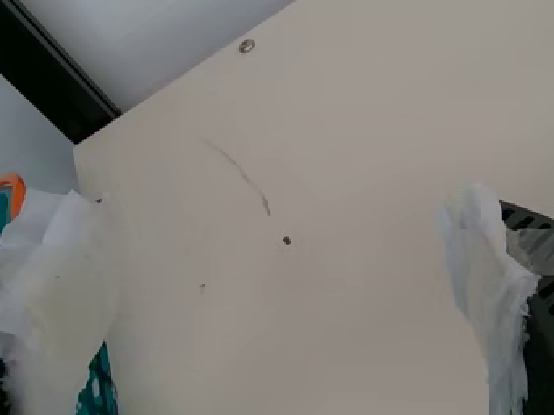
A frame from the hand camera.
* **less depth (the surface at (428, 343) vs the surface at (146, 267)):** the surface at (428, 343)
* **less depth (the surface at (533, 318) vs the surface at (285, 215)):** the surface at (533, 318)
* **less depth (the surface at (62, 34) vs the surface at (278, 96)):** the surface at (278, 96)
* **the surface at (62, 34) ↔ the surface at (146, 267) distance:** 24cm
